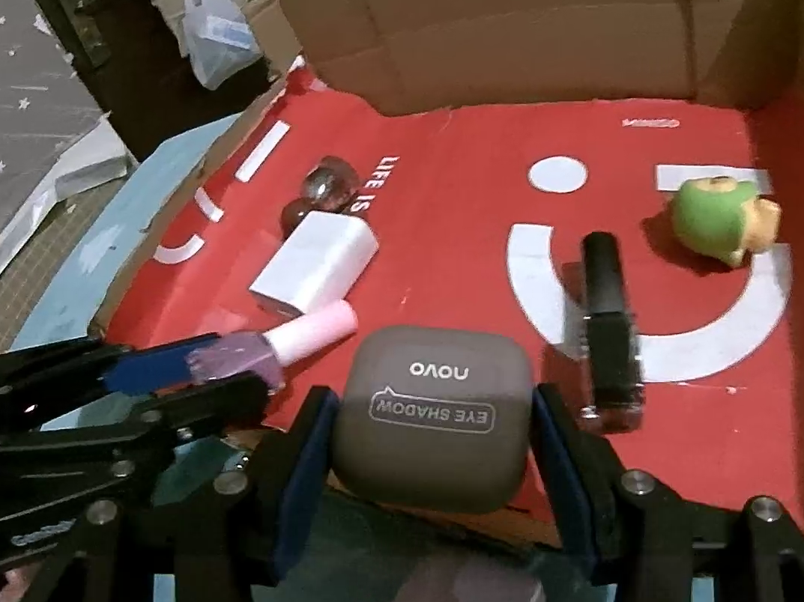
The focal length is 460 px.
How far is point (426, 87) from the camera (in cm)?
31.8
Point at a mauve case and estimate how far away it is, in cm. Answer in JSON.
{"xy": [431, 430], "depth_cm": 10.3}
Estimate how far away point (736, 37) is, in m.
0.197
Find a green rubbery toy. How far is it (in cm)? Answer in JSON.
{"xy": [723, 220], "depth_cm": 15.2}
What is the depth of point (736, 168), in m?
0.207
